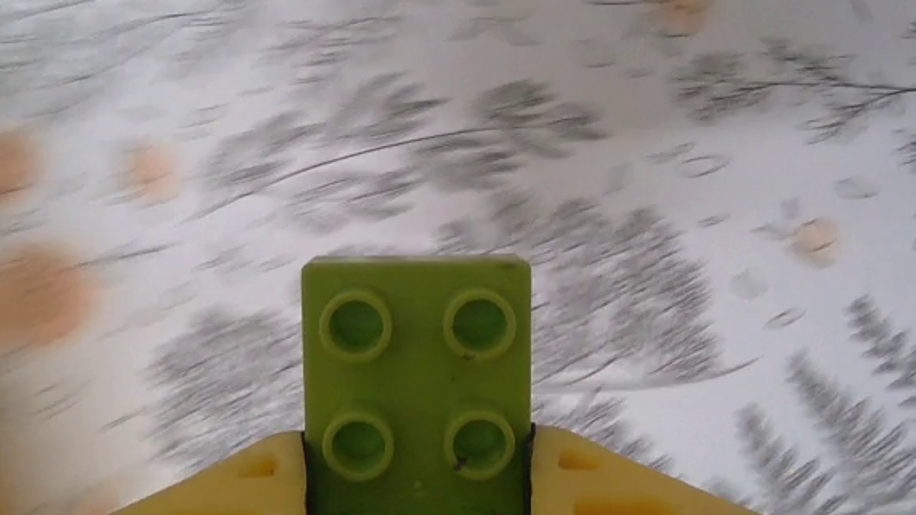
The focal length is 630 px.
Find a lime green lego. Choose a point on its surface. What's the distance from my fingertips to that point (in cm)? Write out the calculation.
Where the fingertips would meet: at (415, 467), depth ~ 9.3 cm
Lime green lego: at (414, 342), depth ~ 8.5 cm
Ahead = object depth - fingertip depth = 8.5 - 9.3 = -0.8 cm
Right of the fingertips ~ 0.0 cm
Down from the fingertips ~ -2.0 cm
Distance = sqrt(ahead**2 + right**2 + down**2) = sqrt((-0.8)**2 + 0.0**2 + (-2.0)**2) = 2.2 cm
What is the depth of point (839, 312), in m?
0.15
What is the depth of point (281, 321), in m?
0.17
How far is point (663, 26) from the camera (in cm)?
15.4
